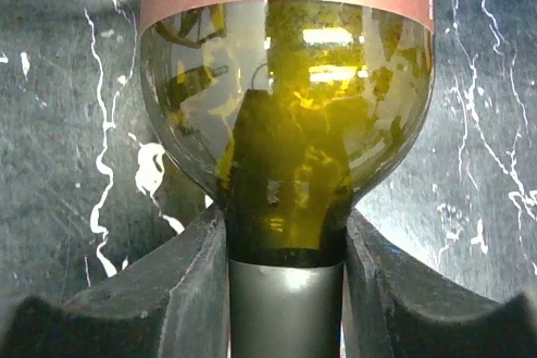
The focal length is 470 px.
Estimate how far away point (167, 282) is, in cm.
8.2
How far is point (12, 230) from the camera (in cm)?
18.0
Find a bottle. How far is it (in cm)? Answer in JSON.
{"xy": [287, 38], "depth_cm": 9.4}
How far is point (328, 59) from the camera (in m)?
0.096
